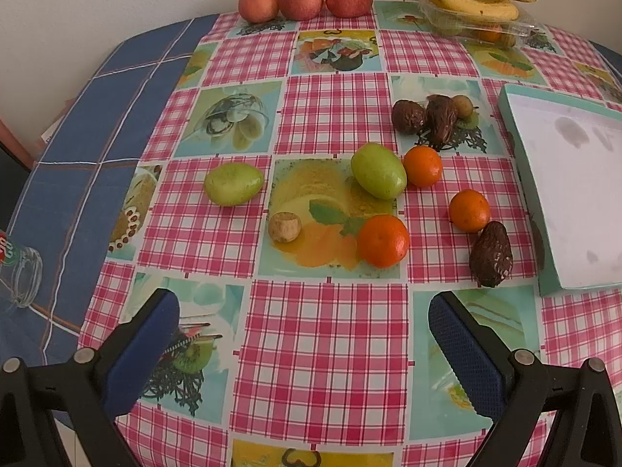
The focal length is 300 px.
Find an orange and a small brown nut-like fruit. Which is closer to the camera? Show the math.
Orange: at (382, 240), depth ~ 21.0 cm
Small brown nut-like fruit: at (284, 227), depth ~ 23.6 cm
Comparison: 21.0 < 23.6
Closer: orange
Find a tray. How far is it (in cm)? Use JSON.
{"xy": [547, 280], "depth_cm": 17.9}
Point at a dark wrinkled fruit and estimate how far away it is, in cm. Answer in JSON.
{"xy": [491, 254], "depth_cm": 19.0}
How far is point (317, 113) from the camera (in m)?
0.321
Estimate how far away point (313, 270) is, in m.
0.236
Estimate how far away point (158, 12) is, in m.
0.512
